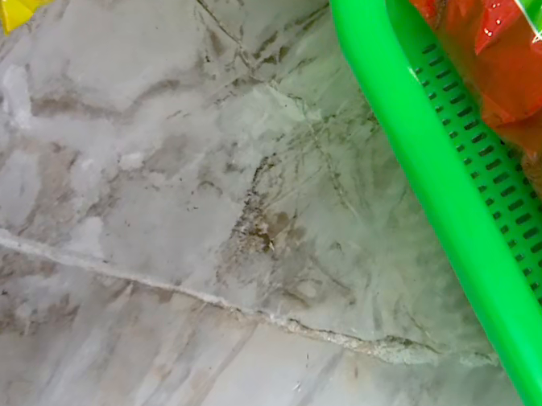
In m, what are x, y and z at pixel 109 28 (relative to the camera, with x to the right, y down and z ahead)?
(-0.077, -0.078, 0.256)

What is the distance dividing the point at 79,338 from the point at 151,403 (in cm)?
4.1

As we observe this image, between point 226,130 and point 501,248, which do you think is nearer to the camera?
point 501,248

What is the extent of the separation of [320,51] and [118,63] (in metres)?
0.095

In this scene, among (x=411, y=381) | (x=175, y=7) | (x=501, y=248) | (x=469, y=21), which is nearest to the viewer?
(x=501, y=248)

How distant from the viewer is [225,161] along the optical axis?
0.815ft

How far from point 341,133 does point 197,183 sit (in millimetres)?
70

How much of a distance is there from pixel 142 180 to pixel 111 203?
16 mm

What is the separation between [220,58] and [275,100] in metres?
0.033

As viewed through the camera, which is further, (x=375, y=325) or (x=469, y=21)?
(x=375, y=325)

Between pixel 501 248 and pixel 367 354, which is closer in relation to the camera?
pixel 501 248

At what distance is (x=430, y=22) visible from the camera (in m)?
0.222

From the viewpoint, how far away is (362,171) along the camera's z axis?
0.813 feet

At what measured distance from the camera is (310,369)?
0.779ft

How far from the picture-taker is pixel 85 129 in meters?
0.250

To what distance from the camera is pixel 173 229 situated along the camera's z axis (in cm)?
24.5

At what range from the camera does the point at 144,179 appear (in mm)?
247

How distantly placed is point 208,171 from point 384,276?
0.091 m

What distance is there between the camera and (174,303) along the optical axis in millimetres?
241

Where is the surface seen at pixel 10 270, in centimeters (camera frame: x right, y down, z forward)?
(-11.4, 2.7, 24.2)

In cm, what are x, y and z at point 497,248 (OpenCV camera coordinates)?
(6.2, 1.1, 14.8)

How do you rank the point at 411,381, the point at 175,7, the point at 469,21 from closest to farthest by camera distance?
the point at 469,21
the point at 411,381
the point at 175,7

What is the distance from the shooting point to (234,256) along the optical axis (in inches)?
9.57
